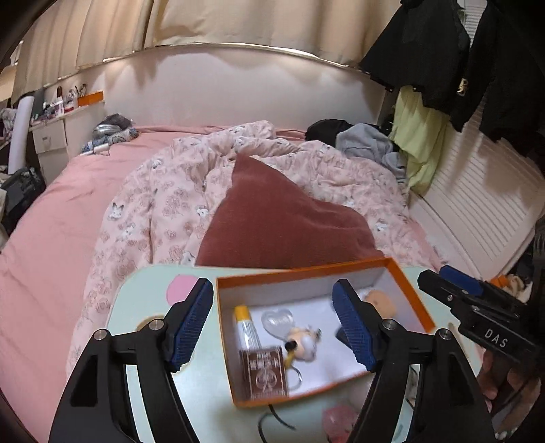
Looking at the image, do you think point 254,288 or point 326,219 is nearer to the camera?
point 254,288

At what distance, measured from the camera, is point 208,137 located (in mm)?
882

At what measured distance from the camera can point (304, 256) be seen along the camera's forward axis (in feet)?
1.015

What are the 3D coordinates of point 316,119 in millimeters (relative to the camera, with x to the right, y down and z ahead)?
(286, -680, 1158)

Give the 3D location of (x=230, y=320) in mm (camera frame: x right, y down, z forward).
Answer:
(-48, 107, 225)

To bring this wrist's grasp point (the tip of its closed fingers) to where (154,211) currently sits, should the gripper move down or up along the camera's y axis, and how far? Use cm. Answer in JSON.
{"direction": "up", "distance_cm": 7.9}

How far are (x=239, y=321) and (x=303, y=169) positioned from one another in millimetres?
709

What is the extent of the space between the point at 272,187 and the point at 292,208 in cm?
5.8

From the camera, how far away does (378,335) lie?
0.067 meters

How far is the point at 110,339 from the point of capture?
58mm

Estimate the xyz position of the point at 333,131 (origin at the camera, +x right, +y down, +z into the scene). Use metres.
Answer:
(0.355, -0.555, 1.067)

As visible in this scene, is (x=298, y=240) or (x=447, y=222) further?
(x=447, y=222)

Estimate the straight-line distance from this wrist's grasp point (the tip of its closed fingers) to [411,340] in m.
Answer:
0.090

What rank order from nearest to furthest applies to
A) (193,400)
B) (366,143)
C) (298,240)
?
1. (193,400)
2. (298,240)
3. (366,143)

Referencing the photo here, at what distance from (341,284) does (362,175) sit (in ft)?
2.784

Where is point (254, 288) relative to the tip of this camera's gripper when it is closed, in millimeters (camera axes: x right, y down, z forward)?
(-18, 31, 91)

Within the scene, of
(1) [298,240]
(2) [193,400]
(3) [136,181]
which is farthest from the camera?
(3) [136,181]

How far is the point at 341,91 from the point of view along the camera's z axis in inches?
40.78

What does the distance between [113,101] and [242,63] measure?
87.0 centimetres

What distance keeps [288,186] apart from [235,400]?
346 millimetres

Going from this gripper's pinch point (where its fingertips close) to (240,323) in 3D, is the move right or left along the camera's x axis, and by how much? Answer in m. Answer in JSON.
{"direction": "left", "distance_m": 0.034}

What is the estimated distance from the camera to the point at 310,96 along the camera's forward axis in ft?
3.489

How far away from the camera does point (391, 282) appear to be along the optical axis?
263 millimetres

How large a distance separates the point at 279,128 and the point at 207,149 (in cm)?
63.2

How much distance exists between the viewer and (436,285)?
0.126m

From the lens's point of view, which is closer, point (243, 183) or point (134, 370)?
point (134, 370)

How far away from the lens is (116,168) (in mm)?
738
